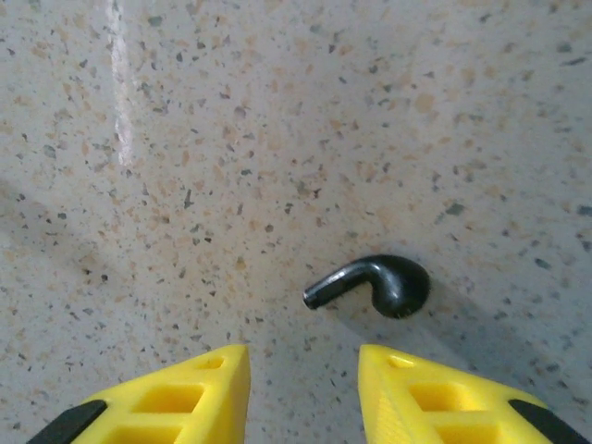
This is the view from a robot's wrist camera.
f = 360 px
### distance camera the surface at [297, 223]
~9.5cm.

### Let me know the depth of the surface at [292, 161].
~9.0cm.

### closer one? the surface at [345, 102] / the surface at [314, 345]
The surface at [345, 102].

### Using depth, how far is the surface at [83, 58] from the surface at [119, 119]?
~1.5cm.

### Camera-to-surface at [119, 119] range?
~9.0cm.

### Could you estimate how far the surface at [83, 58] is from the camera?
~8.5cm.

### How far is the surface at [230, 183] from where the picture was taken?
~9.3cm.

